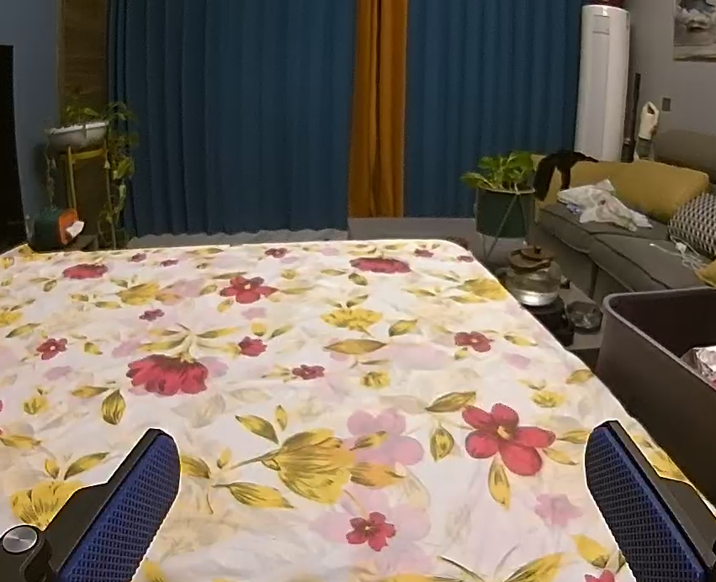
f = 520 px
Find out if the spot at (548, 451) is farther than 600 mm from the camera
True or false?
false
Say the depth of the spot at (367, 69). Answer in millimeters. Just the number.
3109
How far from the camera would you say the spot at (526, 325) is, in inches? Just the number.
20.3
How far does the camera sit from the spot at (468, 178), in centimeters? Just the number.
161.1
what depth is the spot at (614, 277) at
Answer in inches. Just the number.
78.2
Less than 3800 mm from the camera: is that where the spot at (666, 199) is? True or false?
true
